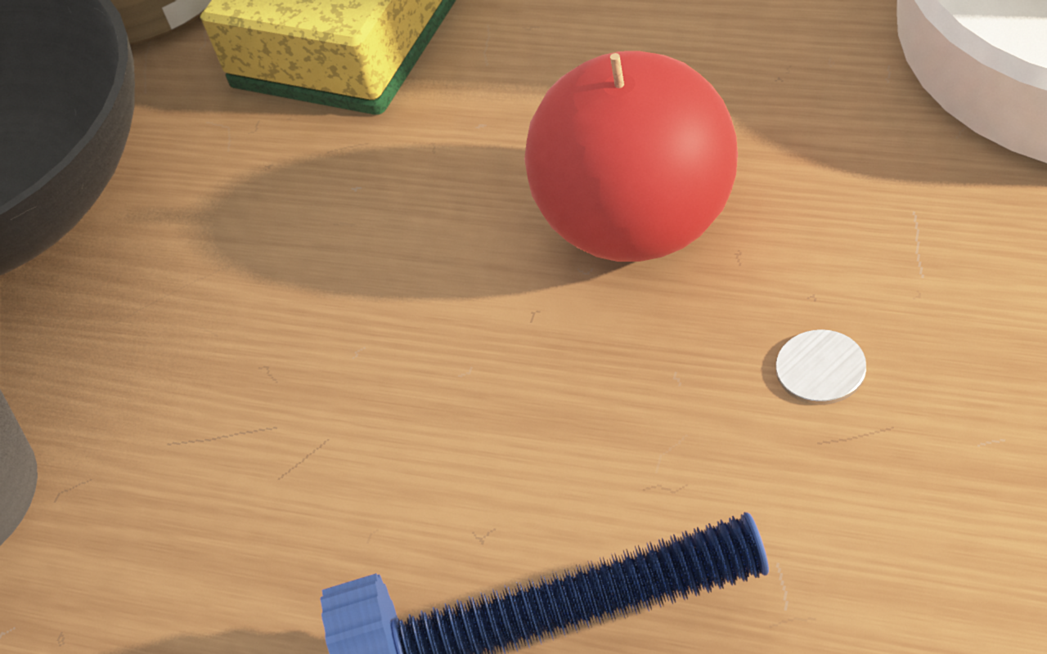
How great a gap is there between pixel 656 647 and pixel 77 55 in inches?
11.25

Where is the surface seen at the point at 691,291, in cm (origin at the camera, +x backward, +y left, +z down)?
(-43.5, -4.8, -1.0)

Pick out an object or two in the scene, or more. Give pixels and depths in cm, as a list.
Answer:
- coin [820, 367]: 40.9 cm

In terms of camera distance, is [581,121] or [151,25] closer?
[581,121]

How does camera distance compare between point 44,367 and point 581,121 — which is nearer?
point 581,121

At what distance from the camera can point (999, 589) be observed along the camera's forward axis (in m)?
0.363

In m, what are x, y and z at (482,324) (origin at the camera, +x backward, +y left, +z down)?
(-0.440, 0.012, -0.001)

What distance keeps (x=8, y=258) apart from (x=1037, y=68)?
0.298m

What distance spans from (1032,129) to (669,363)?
0.402ft

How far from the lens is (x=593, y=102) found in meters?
0.411

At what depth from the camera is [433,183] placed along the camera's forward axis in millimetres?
479

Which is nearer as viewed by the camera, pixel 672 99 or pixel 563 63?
pixel 672 99

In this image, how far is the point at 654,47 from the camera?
0.501m

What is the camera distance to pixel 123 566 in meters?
0.409

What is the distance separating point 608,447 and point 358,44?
0.158m

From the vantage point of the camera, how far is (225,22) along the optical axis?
0.496 metres

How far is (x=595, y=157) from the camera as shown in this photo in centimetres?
40.6

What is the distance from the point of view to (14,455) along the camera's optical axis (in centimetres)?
41.5
